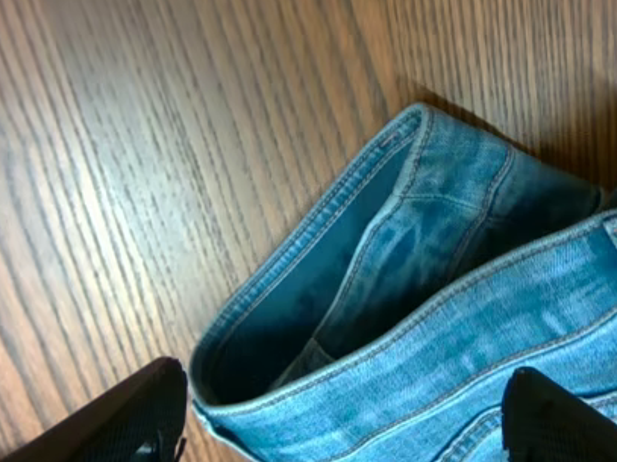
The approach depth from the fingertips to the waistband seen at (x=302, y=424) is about 4.0 cm.
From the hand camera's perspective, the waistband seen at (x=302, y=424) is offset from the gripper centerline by 5.8 cm down.
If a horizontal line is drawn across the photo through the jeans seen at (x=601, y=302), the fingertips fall below it.
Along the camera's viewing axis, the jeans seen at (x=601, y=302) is 14.8 cm out.
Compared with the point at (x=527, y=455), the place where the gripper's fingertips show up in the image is higher.
